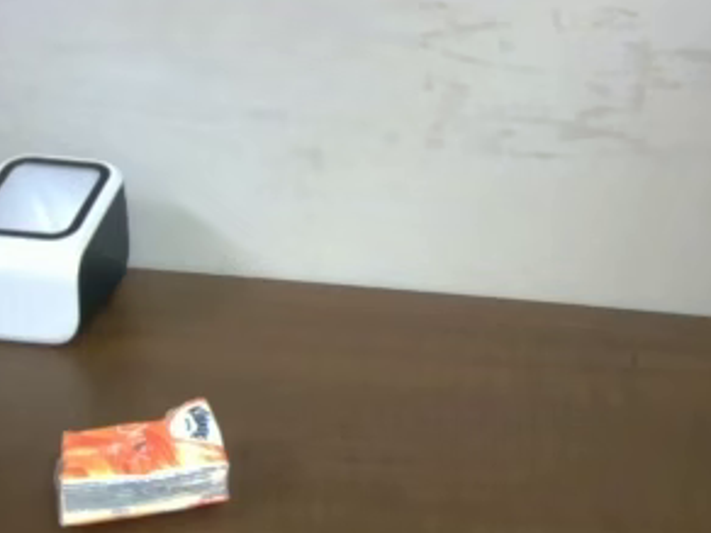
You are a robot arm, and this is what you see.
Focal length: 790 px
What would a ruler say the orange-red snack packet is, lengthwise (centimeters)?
7.2
